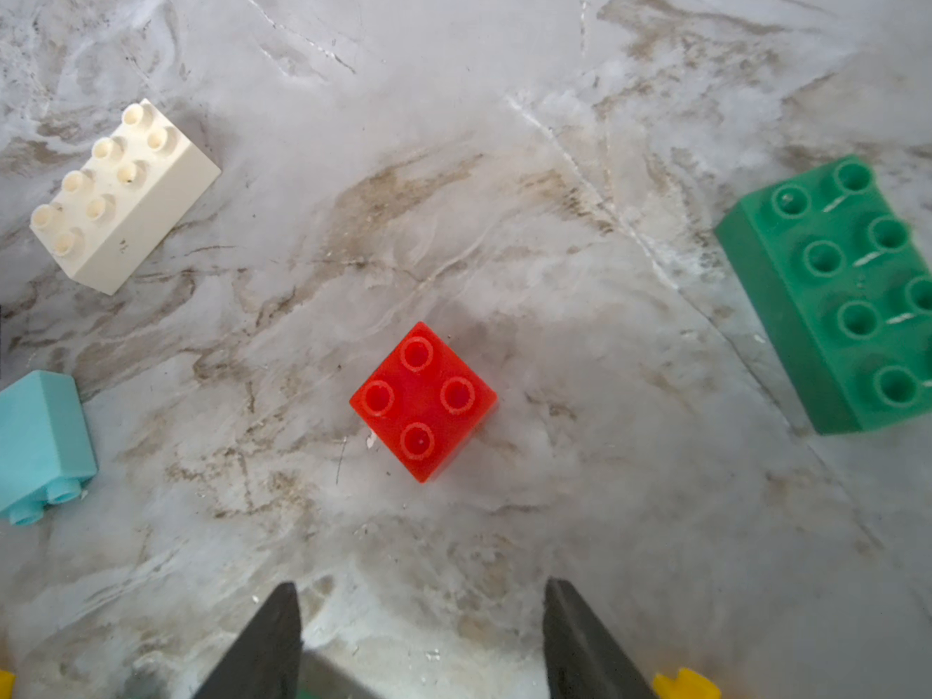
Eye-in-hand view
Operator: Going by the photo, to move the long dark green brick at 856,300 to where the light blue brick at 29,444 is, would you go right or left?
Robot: left
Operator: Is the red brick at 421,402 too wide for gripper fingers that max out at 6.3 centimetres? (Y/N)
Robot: N
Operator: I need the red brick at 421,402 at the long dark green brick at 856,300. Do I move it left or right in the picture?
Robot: right
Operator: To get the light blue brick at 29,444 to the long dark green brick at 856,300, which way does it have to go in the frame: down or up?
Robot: up
